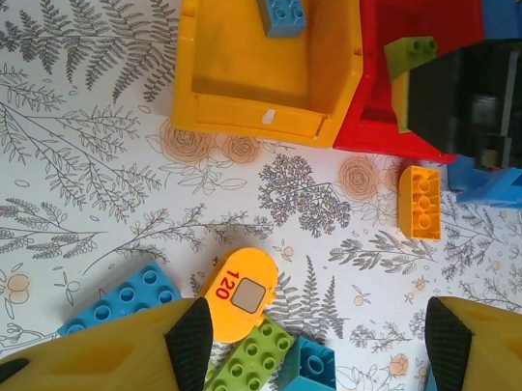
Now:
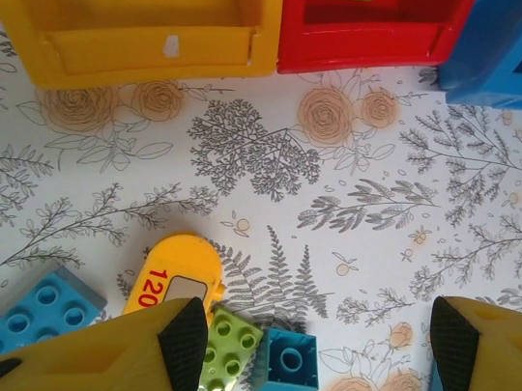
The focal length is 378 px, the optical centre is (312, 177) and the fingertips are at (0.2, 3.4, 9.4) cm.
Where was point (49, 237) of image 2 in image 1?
[148, 236]
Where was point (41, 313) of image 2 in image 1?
[141, 291]
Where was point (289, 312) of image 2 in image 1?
[314, 328]
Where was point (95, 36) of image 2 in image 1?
[223, 100]
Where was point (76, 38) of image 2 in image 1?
[211, 100]
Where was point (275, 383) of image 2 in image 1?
[304, 378]
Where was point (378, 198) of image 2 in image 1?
[391, 247]
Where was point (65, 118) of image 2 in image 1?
[176, 150]
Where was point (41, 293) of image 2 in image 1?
[146, 275]
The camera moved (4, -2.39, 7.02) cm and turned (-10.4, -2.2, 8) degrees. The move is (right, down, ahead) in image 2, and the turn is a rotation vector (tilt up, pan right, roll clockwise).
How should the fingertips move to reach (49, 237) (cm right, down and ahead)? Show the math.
Same point in image 1: (148, 236)
Lens distortion: small
With the camera's turn undone = (148, 236) rotated by (10.4, 2.2, -8) degrees = (172, 187)
Parallax in x = 172 - 49 = 123 px
Pixels from centre = 172 - 312 = -140 px
Depth = (focal length × move right - pixels from centre × move ahead) / parallax = (378 × 4 - (-140) × 7.02) / 123 = (1512 - (-982.8)) / 123 = 2494.8 / 123 = 20.3 cm
Right of the camera ≈ -14.4 cm
Down from the camera ≈ 3.2 cm
Offset = (right, down, depth) - fingertips = (-14.4, 3.2, 20.3) - (0.2, 3.4, 9.4) = (-14.6, -0.2, 10.9) cm
Between the fingers? no
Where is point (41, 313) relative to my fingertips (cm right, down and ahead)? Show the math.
Same point in image 1: (141, 291)
Lens distortion: small
With the camera's turn undone = (141, 291) rotated by (10.4, 2.2, -8) degrees = (177, 238)
Parallax in x = 177 - 41 = 136 px
Pixels from centre = 177 - 312 = -135 px
Depth = (focal length × move right - pixels from centre × move ahead) / parallax = (378 × 4 - (-135) × 7.02) / 136 = (1512 - (-947.7)) / 136 = 2459.7 / 136 = 18.1 cm
Right of the camera ≈ -13.2 cm
Down from the camera ≈ 6.6 cm
Offset = (right, down, depth) - fingertips = (-13.2, 6.6, 18.1) - (0.2, 3.4, 9.4) = (-13.4, 3.2, 8.7) cm
Between the fingers? no
